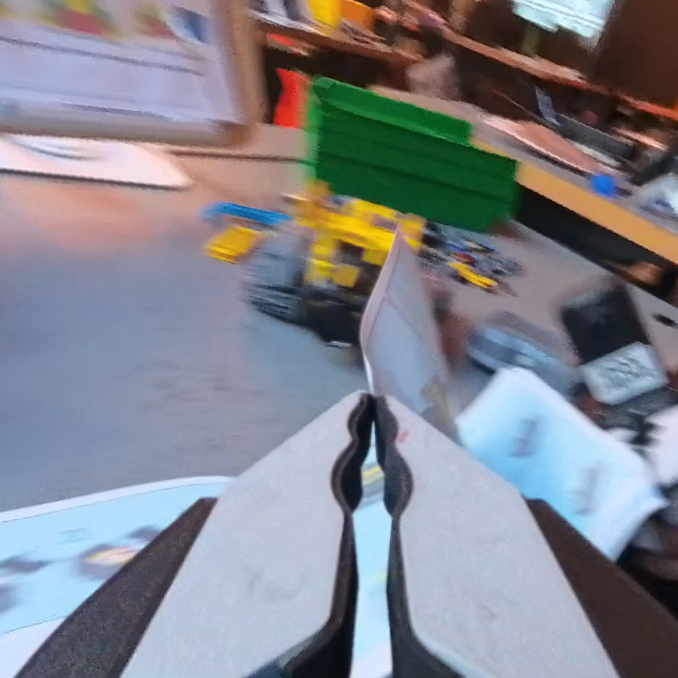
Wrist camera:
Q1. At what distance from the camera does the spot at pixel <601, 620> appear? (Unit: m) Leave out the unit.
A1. 0.06

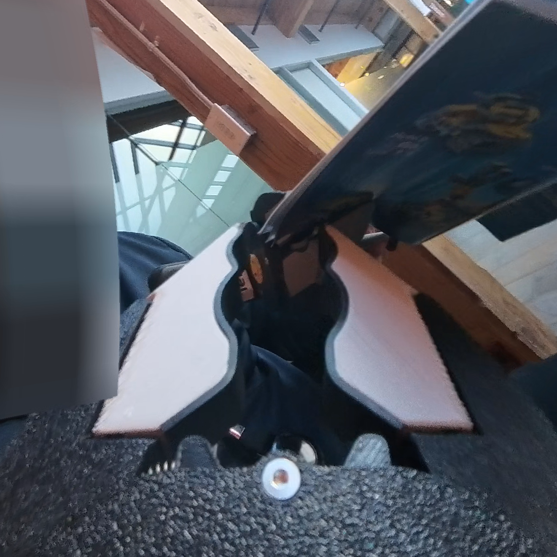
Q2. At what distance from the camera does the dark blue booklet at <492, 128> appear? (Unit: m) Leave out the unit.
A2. 0.09

